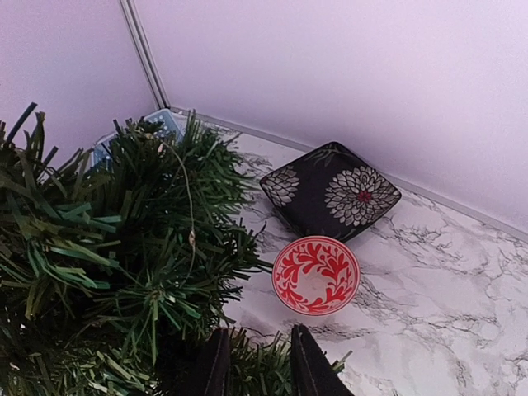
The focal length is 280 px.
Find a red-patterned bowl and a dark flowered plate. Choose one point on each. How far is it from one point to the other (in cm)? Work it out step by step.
Red-patterned bowl: at (316, 270), depth ~ 39.8 cm
Dark flowered plate: at (327, 193), depth ~ 49.7 cm
Gap across the image ~ 11.9 cm
Depth gap = 49.7 - 39.8 = 9.9 cm
Total distance = sqrt(gap across the image**2 + depth gap**2) = sqrt(11.9**2 + 9.9**2) = 15.5 cm
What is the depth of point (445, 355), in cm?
29.0
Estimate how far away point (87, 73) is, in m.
0.60
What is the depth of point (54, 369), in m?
0.09
